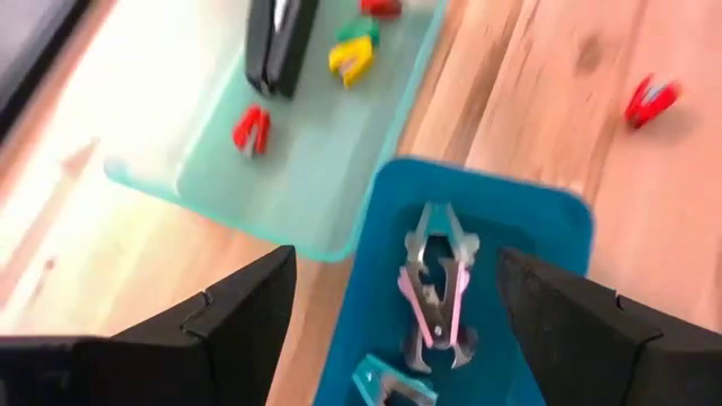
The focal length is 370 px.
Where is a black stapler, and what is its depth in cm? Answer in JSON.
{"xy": [274, 44], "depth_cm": 30.6}
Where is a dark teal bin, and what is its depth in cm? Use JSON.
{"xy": [522, 215], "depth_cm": 25.0}
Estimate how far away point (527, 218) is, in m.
0.250
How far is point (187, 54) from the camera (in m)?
0.348
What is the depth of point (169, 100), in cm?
33.8
